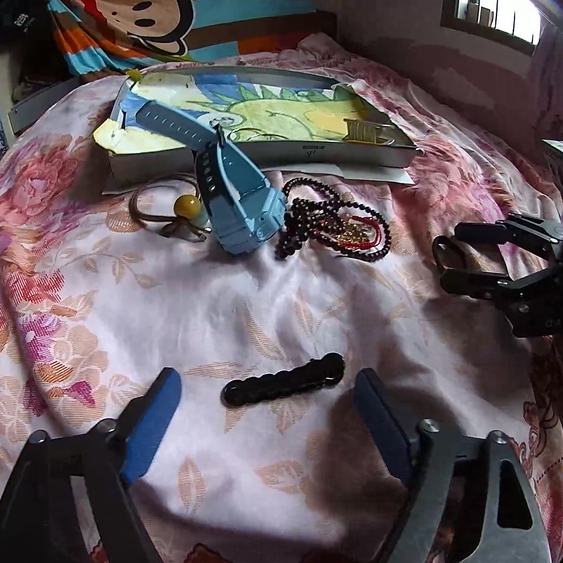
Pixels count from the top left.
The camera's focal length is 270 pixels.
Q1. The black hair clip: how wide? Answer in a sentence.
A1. From the image, the width of the black hair clip is estimated at 0.013m.

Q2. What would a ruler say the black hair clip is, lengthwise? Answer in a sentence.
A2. Lengthwise, the black hair clip comes in at around 0.059m.

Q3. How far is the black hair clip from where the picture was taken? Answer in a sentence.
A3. From the viewpoint of this photo, the black hair clip is 0.117m away.

